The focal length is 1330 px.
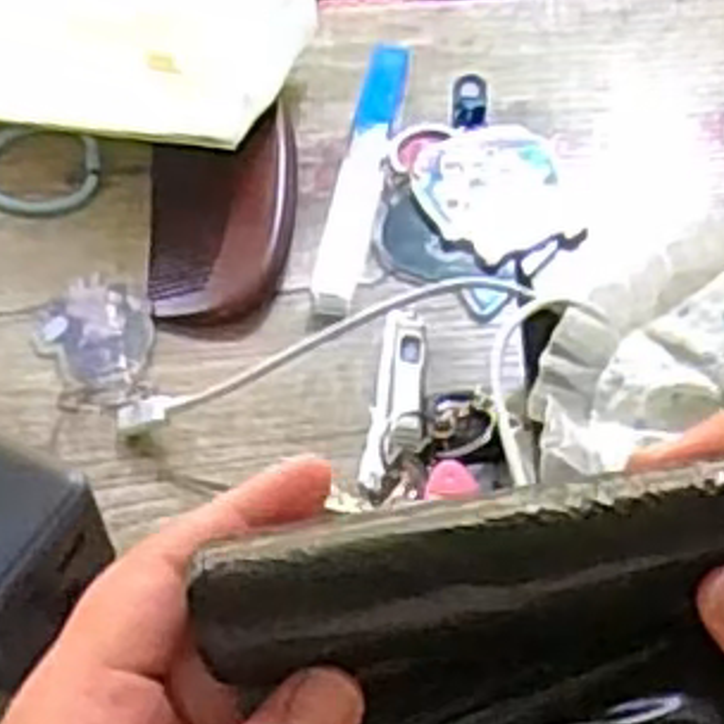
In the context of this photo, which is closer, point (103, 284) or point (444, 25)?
point (103, 284)

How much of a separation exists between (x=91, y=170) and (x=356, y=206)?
0.102 m

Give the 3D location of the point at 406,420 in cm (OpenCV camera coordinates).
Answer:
(1.4, 1.8, 41.1)

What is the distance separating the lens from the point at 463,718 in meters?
0.256

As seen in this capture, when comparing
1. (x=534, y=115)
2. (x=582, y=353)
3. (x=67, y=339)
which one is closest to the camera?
(x=582, y=353)

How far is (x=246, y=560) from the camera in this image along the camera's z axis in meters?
0.249

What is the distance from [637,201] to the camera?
480 millimetres

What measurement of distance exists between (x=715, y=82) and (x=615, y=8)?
2.20 inches

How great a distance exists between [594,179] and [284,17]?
0.128m

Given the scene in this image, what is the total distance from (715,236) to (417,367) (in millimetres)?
99

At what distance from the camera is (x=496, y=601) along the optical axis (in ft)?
0.840

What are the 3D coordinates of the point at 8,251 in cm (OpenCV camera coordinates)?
(-12.6, -3.9, 48.2)

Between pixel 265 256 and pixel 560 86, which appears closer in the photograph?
pixel 265 256

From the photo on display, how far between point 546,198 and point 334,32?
123mm

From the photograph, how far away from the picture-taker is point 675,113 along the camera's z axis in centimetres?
50.9

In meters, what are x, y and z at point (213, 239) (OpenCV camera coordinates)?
(-0.052, -0.043, 0.475)

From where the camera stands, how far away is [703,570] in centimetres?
25.5

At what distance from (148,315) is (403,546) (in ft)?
0.730

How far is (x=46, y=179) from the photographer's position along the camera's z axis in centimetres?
50.2

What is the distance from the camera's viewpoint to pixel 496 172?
491 millimetres

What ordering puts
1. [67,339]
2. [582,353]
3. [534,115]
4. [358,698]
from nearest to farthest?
[358,698]
[582,353]
[67,339]
[534,115]

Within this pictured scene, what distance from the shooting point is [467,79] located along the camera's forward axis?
525 millimetres
